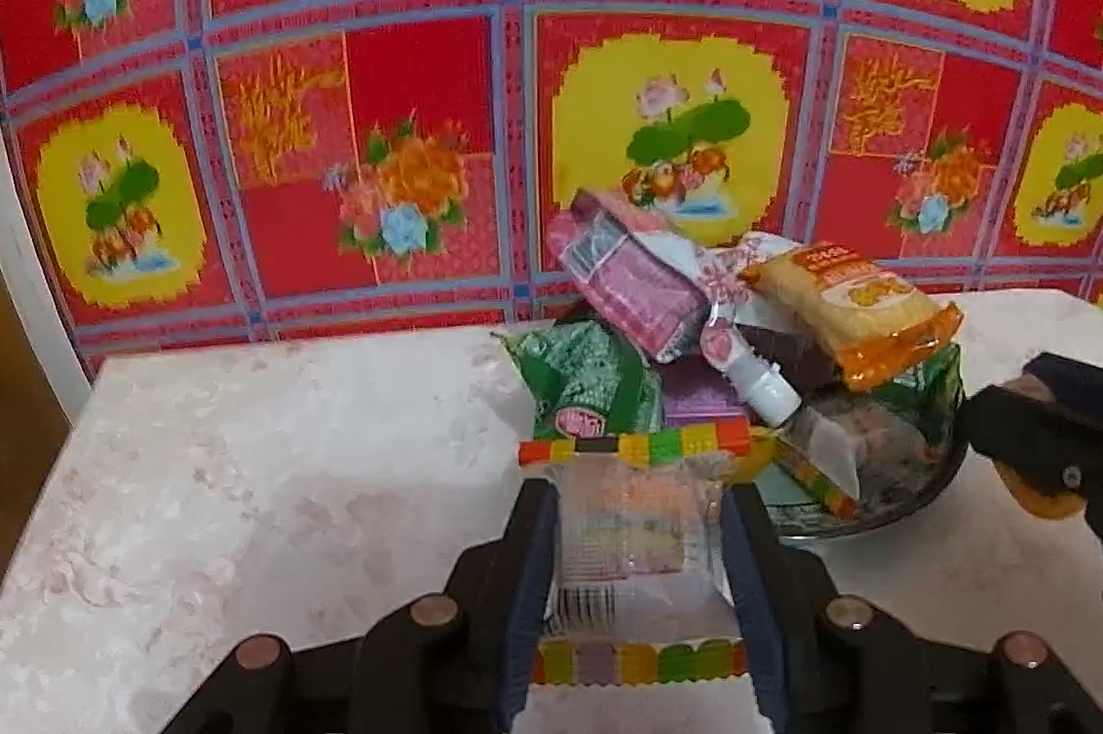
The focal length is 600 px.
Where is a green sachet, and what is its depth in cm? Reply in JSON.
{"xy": [587, 386], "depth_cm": 16.3}
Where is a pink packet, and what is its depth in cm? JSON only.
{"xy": [630, 289], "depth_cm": 18.4}
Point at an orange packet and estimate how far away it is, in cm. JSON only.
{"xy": [859, 304], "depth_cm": 18.6}
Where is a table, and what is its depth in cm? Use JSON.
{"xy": [202, 508], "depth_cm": 17.3}
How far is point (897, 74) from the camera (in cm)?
26.5
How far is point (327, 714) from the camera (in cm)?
6.2
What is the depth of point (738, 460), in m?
0.122
